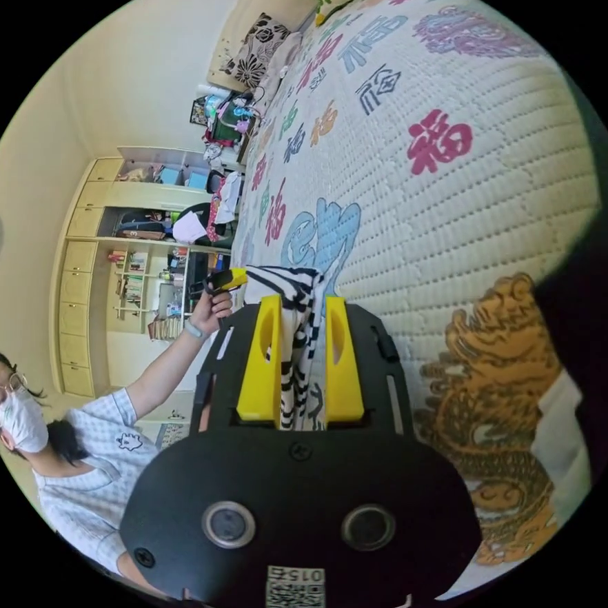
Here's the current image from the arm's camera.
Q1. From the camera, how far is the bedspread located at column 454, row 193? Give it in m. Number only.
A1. 0.079

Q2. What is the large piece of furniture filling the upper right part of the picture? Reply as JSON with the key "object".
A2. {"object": "bed"}

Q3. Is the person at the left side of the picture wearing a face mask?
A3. Yes, the person is wearing a white face mask.

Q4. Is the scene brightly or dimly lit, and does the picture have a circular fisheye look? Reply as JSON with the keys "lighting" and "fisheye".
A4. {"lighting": "bright", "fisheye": true}

